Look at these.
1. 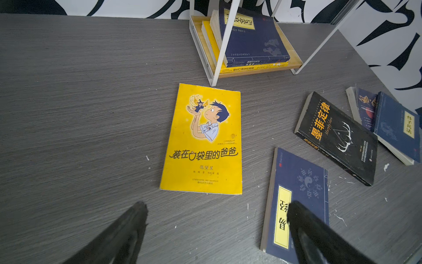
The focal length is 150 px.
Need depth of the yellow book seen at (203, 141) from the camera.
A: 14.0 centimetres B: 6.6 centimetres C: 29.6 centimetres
C
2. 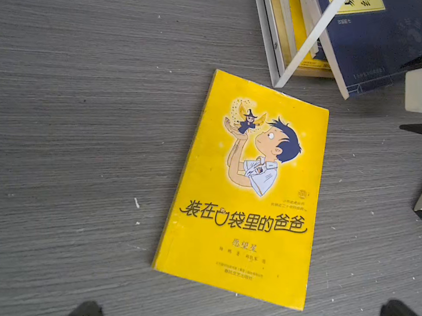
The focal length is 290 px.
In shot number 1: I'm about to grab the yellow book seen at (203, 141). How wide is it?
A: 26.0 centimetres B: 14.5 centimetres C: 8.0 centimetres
B
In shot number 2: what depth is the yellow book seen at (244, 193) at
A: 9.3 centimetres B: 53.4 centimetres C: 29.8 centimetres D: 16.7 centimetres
C
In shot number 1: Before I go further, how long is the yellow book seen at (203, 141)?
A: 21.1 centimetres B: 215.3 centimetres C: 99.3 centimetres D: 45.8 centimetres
A
